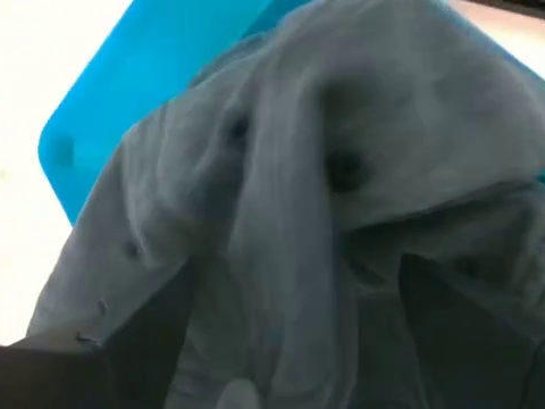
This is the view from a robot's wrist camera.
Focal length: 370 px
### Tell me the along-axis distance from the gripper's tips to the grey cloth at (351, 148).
0.3 inches

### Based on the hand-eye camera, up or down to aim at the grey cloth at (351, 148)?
up

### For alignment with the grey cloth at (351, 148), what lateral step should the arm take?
right by 0.6 inches

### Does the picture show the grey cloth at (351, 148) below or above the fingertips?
above

